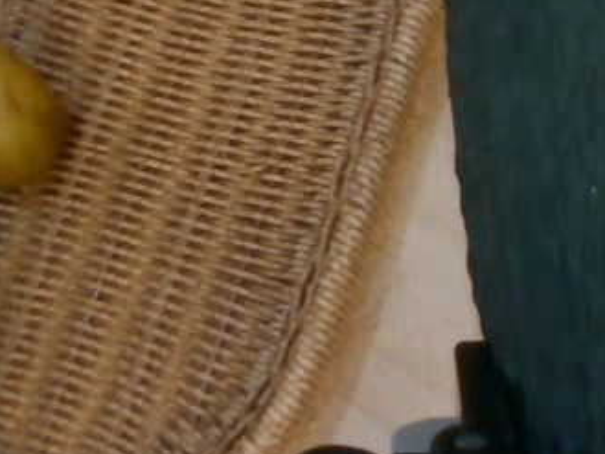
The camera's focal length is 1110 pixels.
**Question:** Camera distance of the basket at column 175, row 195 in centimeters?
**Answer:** Looking through the camera, the basket at column 175, row 195 is about 42.8 cm away.

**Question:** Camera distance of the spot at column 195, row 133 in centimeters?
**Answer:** Looking through the camera, the spot at column 195, row 133 is about 43.2 cm away.

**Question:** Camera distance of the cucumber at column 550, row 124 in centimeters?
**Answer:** Looking through the camera, the cucumber at column 550, row 124 is about 15.5 cm away.

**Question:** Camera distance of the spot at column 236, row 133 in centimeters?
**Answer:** Looking through the camera, the spot at column 236, row 133 is about 42.6 cm away.

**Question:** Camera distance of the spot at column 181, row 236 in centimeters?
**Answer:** Looking through the camera, the spot at column 181, row 236 is about 42.0 cm away.

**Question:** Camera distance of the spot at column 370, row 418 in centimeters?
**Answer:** Looking through the camera, the spot at column 370, row 418 is about 37.5 cm away.

